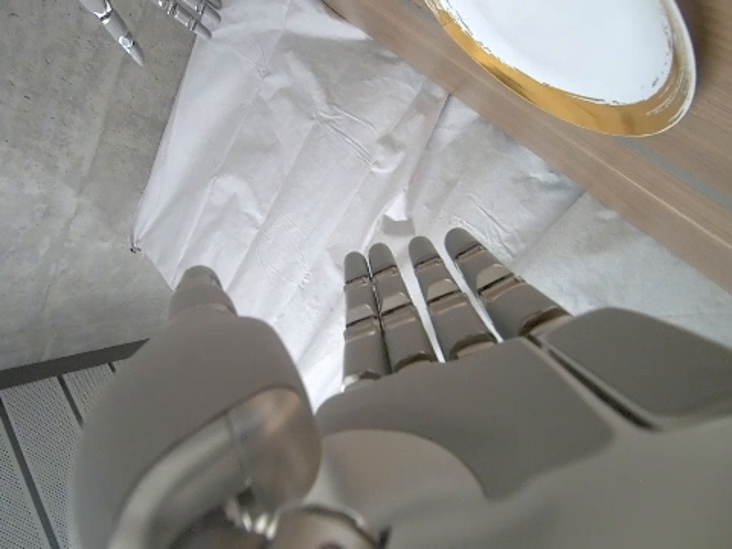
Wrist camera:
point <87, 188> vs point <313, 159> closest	Point <313, 159>.
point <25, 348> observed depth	109.3 cm.
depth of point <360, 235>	73.5 cm.
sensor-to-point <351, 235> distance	74.4 cm.
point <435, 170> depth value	71.0 cm.
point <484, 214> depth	68.4 cm.
